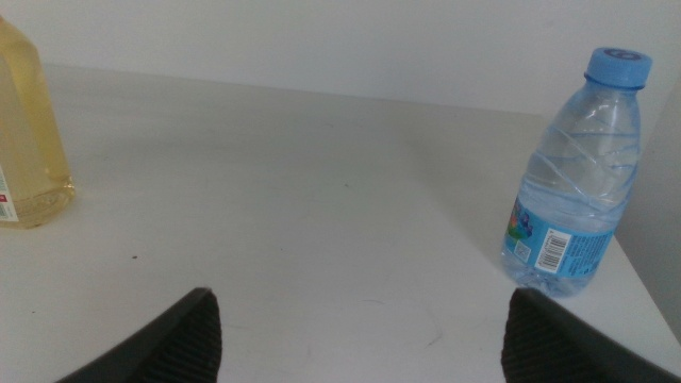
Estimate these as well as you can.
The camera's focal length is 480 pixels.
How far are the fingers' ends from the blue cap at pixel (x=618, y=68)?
9.0 inches
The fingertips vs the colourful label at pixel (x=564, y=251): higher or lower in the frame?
Lower
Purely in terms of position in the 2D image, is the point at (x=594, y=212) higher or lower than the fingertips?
Higher
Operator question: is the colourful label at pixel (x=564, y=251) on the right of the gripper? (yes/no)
Yes
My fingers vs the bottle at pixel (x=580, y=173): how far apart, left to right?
Right: 5.4 inches
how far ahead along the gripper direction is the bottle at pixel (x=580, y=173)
7.0 inches
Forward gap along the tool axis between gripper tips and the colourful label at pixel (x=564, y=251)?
7.1 inches
